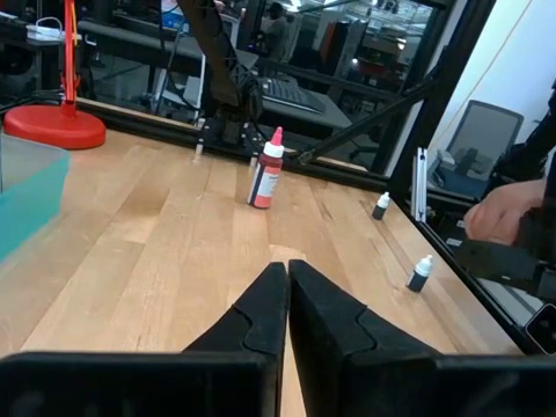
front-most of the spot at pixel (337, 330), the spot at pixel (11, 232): The spot at pixel (337, 330).
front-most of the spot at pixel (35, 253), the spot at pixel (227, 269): The spot at pixel (35, 253).
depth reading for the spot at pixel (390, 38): 348 cm.
